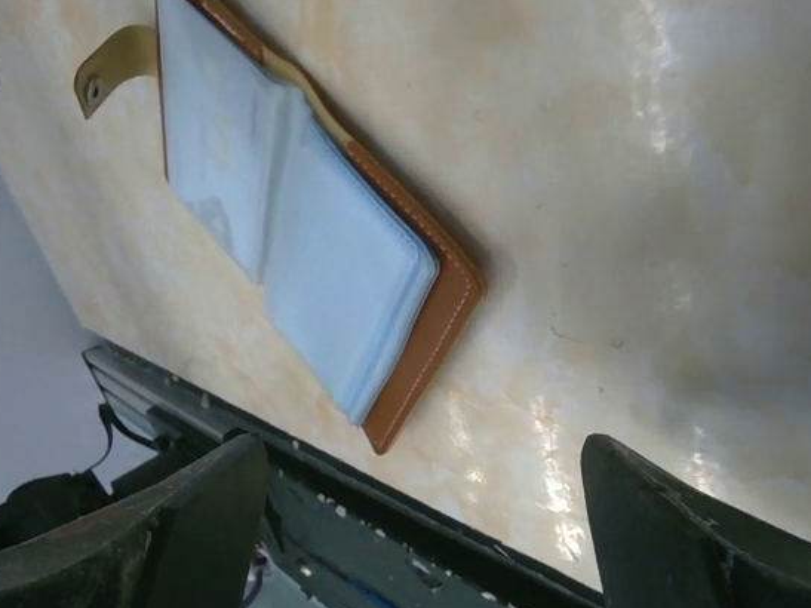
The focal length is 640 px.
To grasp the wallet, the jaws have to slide left.
